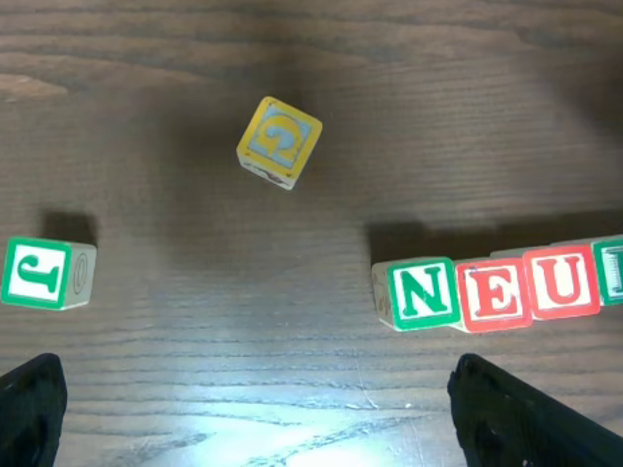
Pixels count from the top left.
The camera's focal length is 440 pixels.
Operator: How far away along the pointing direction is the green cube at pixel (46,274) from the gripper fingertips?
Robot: 95 mm
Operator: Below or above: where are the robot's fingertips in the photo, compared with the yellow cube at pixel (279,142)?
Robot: below
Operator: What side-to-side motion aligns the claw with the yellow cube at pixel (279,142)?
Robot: right by 12 mm
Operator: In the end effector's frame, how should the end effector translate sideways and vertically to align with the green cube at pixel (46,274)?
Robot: left by 93 mm, down by 33 mm
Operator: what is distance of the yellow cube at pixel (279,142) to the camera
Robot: 196 mm
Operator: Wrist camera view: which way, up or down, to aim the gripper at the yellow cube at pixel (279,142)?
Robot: up
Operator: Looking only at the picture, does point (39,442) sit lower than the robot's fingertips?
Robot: yes
